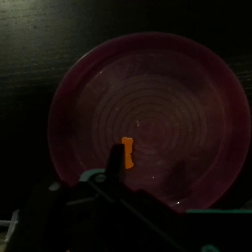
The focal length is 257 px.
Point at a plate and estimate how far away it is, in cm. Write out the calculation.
Location: (235, 104)
Opposite edges: (55, 93), (249, 140)
Span in pixels = √((249 − 55)² + (140 − 93)²) = 200 px
Physical span ≈ 18.0 cm
Depth = focal length × physical span ÷ span in pixels = 257 × 18.0 ÷ 200 = 23.1 cm
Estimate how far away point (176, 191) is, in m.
0.265
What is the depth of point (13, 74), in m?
0.232
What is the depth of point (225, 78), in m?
0.229
